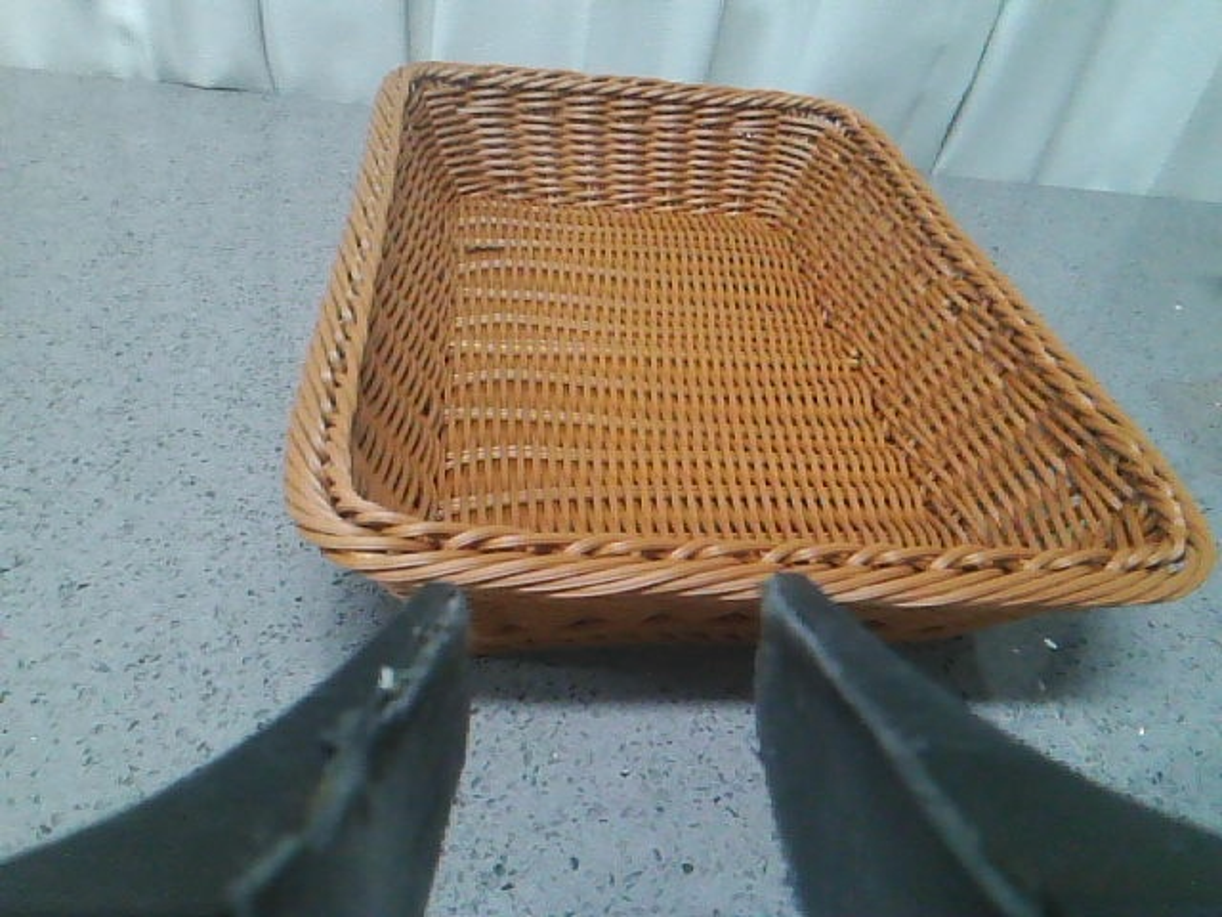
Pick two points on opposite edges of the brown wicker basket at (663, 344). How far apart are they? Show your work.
Physical size ≈ 24.5 cm
Edges: (310, 357), (1070, 357)
Apparent size = 1070 − 310 = 760 px
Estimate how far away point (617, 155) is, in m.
0.485
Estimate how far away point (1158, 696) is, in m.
0.298
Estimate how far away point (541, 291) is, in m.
0.413
